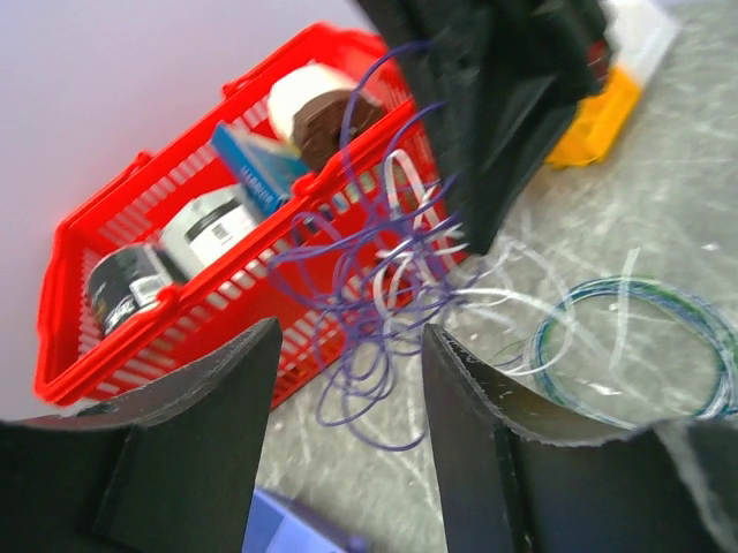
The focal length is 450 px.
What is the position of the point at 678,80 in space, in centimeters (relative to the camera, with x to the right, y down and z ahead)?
(39.6, -25.4, 56.8)

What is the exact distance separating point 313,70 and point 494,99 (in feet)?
1.390

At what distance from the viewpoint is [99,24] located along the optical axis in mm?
566

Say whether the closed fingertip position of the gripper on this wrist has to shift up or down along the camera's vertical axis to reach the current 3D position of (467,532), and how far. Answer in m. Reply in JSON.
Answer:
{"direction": "down", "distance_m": 0.030}

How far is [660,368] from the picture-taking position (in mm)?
395

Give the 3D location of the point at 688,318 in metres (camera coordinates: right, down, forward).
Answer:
(0.290, 0.035, 0.402)

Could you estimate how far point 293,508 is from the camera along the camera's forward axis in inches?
16.94

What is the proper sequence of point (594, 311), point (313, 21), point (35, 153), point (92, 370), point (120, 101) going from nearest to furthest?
point (92, 370)
point (594, 311)
point (35, 153)
point (120, 101)
point (313, 21)

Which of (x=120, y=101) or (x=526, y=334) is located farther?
(x=120, y=101)

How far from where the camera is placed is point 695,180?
1.578ft

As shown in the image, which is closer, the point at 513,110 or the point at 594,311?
the point at 513,110

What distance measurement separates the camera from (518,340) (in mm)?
472

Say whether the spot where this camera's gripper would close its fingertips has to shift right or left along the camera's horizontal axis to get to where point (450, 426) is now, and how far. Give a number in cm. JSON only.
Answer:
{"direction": "right", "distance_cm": 2.4}

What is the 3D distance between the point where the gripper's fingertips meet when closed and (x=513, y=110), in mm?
117

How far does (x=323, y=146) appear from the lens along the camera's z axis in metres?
0.522

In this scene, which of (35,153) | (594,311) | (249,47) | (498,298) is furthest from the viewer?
(249,47)

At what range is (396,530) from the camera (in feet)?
1.377

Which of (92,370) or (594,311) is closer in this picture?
(92,370)

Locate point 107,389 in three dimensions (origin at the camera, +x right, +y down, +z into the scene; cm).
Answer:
(-23.4, 10.0, 40.4)

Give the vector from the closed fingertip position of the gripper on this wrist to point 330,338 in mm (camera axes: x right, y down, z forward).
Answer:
(-37, 51, 377)

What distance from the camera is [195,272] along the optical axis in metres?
0.439

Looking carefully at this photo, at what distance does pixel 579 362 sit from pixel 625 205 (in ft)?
0.648

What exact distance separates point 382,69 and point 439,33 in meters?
0.334

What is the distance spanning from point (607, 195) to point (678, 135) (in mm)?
111

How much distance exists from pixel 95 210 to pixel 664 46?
774 millimetres

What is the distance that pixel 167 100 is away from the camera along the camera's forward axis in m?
0.648

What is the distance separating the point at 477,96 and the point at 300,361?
0.408 meters
